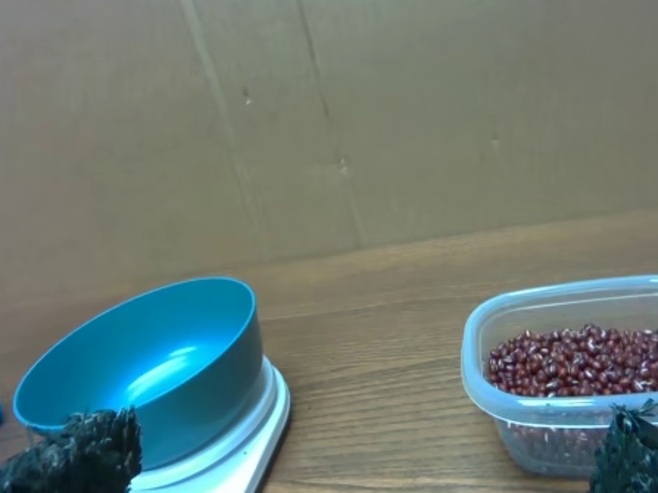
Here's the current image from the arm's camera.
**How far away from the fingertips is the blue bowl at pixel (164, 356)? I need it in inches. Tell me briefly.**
Estimated at 14.5 in.

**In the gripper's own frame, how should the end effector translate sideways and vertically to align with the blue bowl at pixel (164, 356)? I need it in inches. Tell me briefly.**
Shift 7.2 in left and 6.9 in down.

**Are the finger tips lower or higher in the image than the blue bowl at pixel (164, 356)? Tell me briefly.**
In the image, the finger tips appear lower than the blue bowl at pixel (164, 356).

